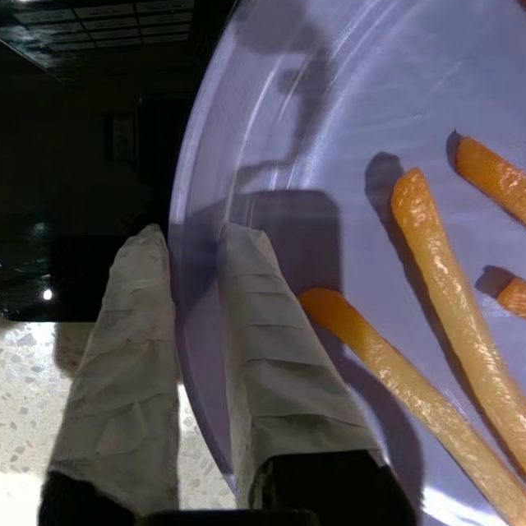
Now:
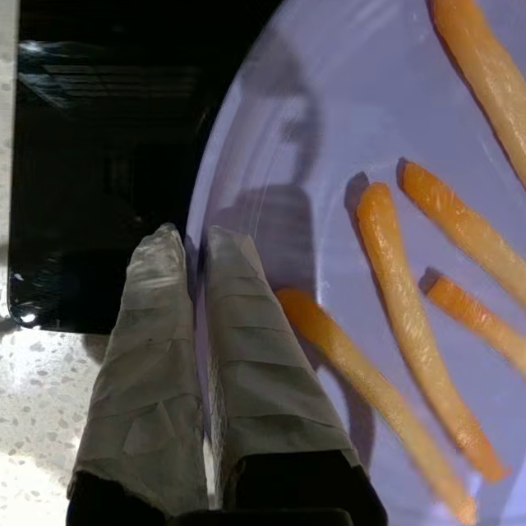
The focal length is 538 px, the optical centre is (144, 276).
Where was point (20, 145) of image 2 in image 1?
out of view
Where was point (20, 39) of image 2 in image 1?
out of view
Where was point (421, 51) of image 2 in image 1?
out of view
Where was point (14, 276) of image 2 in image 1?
out of view
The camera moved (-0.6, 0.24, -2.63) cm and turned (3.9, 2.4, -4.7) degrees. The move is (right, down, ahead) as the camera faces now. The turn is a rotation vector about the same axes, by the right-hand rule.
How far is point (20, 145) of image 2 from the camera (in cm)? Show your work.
Same point in image 1: out of view, so can't triangulate
Estimated depth ≈ 16.2 cm
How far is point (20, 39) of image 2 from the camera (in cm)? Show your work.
Same point in image 1: out of view, so can't triangulate
Estimated depth ≈ 15.7 cm
